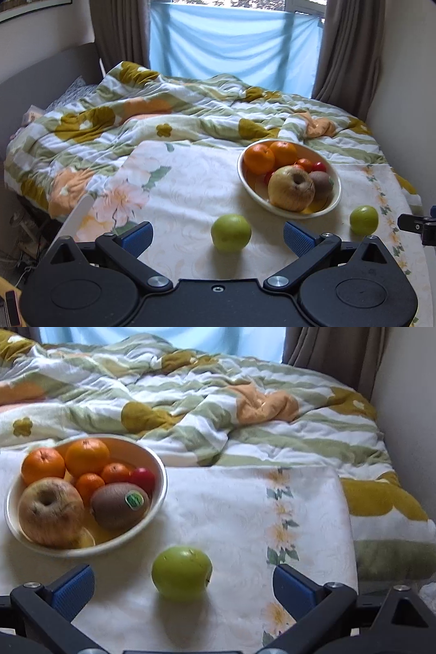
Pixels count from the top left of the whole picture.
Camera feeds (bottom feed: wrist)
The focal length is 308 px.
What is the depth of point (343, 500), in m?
0.352
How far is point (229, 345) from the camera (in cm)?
138.1
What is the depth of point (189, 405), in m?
0.861
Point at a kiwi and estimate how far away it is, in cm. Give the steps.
Pixel: (120, 505)
Edge pixels: (94, 519), (146, 493)
Apparent span = √((146 − 94)² + (519 − 493)²) = 58 px
True span ≈ 6.1 cm
Distance from the camera = focal length × true span / apparent span = 308 × 6.1 / 58 = 32.4 cm
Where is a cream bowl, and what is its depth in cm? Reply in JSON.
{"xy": [12, 526], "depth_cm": 29.2}
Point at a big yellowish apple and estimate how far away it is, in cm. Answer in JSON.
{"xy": [50, 512], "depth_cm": 27.2}
